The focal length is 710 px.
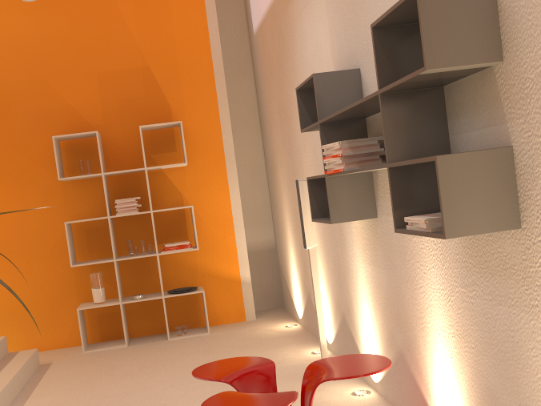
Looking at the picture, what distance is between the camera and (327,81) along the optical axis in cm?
374

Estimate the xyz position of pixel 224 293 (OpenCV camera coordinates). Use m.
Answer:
(-0.46, 0.90, 6.99)

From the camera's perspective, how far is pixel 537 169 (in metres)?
2.15

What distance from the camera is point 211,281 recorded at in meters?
6.98

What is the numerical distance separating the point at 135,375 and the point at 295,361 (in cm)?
123

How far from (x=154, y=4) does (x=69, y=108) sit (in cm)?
130

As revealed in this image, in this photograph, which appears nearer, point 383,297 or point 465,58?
point 465,58

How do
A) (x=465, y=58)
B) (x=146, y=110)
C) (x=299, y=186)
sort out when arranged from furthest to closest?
(x=146, y=110) → (x=299, y=186) → (x=465, y=58)

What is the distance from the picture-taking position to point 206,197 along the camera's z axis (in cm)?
697

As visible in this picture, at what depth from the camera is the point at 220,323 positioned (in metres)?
6.99

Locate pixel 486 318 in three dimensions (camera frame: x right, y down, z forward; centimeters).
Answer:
(79, 42, 262)

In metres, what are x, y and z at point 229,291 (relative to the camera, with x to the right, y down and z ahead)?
(-0.41, 0.88, 7.00)

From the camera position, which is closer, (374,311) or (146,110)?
(374,311)

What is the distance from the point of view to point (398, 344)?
3.70 metres

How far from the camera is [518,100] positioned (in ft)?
7.25

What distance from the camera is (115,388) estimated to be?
500 cm

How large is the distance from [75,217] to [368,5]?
418cm

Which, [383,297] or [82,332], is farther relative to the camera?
[82,332]

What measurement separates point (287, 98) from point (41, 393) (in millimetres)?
2976

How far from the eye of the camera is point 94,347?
6.56 meters

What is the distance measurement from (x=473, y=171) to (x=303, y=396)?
4.83ft

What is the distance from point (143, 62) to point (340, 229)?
10.5 feet

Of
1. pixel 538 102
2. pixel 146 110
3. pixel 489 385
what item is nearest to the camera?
pixel 538 102
